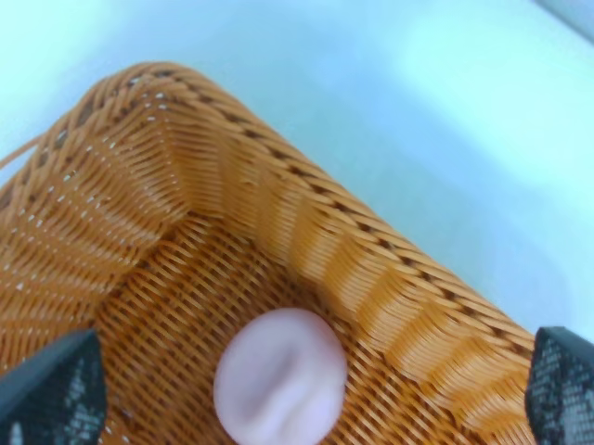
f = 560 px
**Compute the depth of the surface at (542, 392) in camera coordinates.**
It's roughly 11.0 cm from the lens.

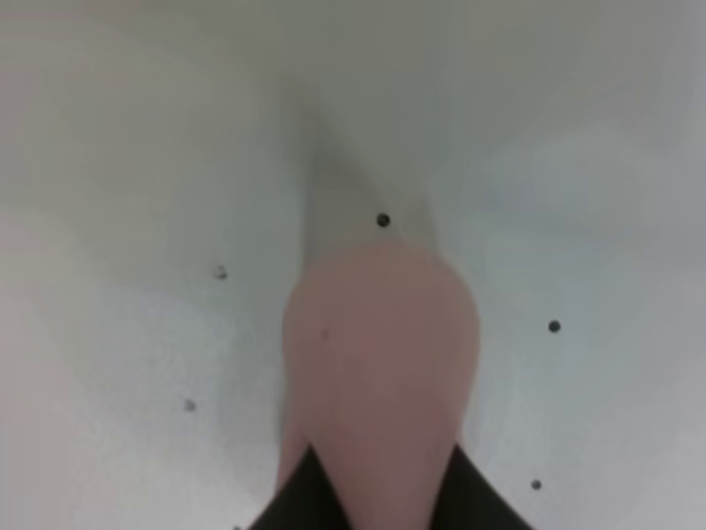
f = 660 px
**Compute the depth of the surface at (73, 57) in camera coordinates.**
It's roughly 11.4 cm from the lens.

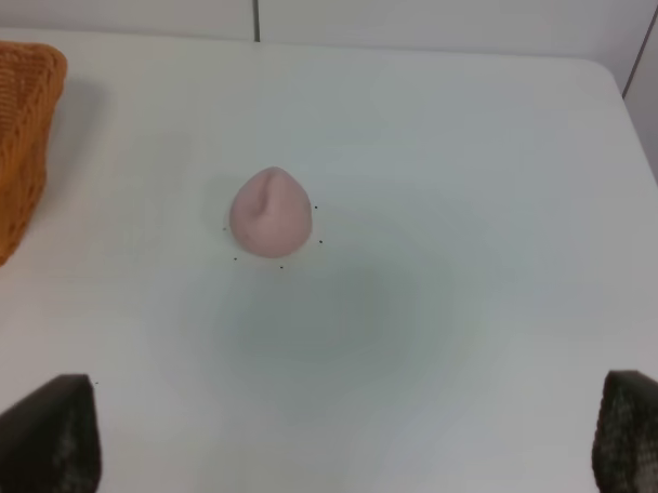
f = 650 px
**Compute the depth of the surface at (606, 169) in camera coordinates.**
It's roughly 56.0 cm from the lens.

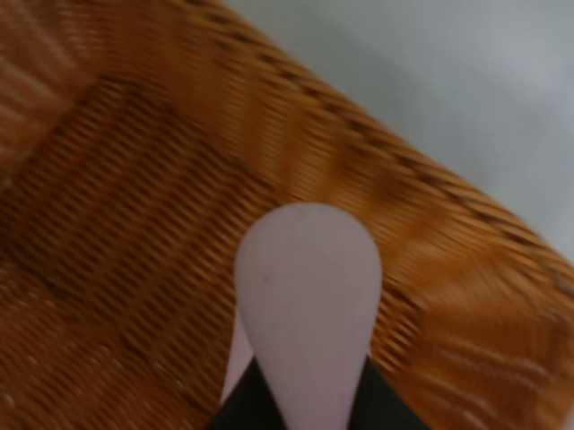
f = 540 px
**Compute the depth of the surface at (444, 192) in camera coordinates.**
It's roughly 20.7 cm from the lens.

